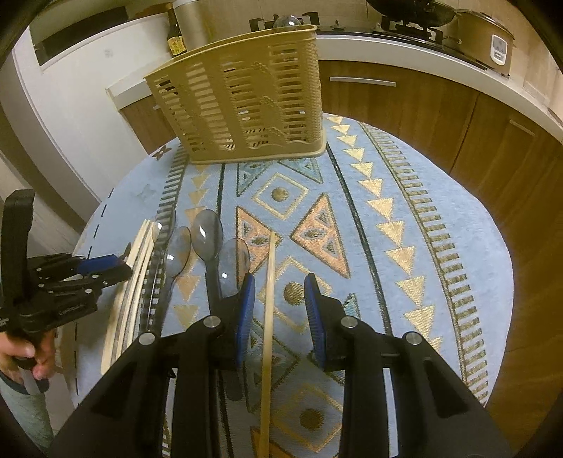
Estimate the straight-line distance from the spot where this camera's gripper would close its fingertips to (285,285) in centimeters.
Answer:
3.9

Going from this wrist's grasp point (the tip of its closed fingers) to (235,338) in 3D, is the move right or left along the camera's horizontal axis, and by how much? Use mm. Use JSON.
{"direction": "left", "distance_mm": 17}

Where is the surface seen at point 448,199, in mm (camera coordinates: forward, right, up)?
(179, 180, 32)

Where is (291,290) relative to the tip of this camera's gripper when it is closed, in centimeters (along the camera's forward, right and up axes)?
(3.6, 0.7, -1.1)

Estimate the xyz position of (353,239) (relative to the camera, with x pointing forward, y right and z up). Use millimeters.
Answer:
(178, 62, -8)

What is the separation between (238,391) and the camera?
0.127 metres

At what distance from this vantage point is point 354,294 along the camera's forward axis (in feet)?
0.504

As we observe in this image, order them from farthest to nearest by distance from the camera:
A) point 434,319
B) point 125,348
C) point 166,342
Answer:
point 125,348, point 434,319, point 166,342

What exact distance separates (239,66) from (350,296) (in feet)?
0.708

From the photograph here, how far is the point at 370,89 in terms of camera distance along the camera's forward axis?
363 mm

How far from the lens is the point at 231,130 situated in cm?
21.8

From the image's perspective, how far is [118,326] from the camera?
0.166m

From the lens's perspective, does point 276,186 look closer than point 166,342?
No

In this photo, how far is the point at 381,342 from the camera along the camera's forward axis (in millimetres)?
65

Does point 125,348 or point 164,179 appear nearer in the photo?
point 125,348

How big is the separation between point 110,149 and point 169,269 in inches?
22.39

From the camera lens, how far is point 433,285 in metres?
0.141

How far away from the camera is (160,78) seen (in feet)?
0.524

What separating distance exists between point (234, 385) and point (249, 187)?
190 mm

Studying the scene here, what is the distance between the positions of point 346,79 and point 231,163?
313mm

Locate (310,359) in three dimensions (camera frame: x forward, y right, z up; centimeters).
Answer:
(13.4, 2.2, -9.2)

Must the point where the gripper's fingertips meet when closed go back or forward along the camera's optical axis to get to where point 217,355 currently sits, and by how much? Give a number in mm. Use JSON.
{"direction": "back", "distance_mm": 67}

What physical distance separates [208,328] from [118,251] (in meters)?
0.237

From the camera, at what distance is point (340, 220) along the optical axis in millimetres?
190

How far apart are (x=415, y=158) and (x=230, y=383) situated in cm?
29.7

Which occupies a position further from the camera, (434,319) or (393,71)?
(393,71)

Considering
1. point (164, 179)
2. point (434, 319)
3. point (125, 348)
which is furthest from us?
point (164, 179)
